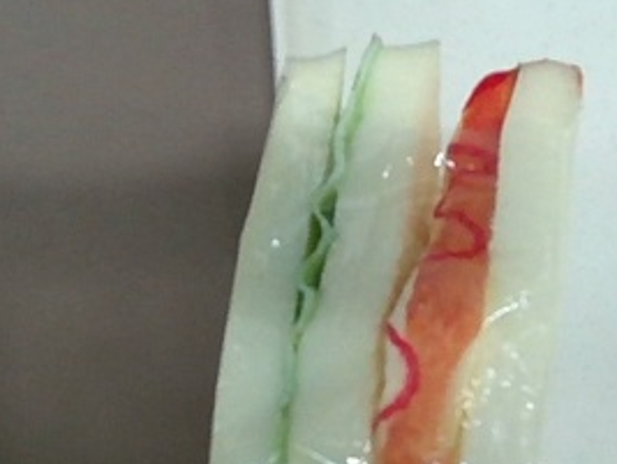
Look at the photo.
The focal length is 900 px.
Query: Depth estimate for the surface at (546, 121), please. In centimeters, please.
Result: About 13.0 cm.
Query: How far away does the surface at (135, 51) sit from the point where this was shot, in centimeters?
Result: Approximately 30.7 cm.
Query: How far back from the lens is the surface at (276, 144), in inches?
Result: About 5.6 in from the camera.
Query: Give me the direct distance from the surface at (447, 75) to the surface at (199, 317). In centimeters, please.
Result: About 11.9 cm, straight-line.
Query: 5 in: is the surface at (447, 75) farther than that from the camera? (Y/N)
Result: Y
